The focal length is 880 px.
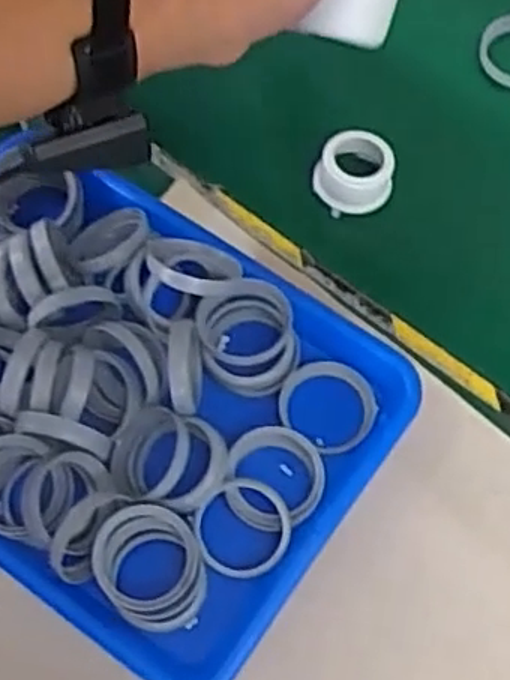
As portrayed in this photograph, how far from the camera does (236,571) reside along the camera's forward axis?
518 mm

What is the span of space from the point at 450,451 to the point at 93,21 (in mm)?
326

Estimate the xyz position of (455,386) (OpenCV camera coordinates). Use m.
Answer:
(0.130, 0.031, 0.584)

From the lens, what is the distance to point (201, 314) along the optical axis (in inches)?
22.16

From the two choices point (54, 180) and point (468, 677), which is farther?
point (54, 180)

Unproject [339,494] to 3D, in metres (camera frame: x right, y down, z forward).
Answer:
(0.052, 0.095, 0.538)

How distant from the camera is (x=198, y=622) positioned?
0.506 metres

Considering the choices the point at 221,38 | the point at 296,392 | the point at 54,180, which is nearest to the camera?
the point at 221,38

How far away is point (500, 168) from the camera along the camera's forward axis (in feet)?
2.197

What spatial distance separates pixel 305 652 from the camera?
51.0cm

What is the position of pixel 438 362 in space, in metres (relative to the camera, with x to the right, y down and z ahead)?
(0.122, 0.016, 0.595)

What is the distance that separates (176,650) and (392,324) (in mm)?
258

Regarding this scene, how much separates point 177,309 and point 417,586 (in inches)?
9.03

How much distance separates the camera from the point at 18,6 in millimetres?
431

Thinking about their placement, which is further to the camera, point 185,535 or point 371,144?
point 371,144

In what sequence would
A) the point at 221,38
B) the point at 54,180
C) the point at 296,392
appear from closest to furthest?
1. the point at 221,38
2. the point at 296,392
3. the point at 54,180

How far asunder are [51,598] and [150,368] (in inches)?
6.01

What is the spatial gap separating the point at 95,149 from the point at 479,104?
0.325 meters

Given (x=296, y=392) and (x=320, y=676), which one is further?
(x=296, y=392)

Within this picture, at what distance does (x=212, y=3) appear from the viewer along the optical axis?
47.8 centimetres

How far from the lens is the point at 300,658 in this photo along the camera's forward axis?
509 millimetres

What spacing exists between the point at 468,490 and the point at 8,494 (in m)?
0.291

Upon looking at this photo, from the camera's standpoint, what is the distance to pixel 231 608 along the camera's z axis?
1.667 feet
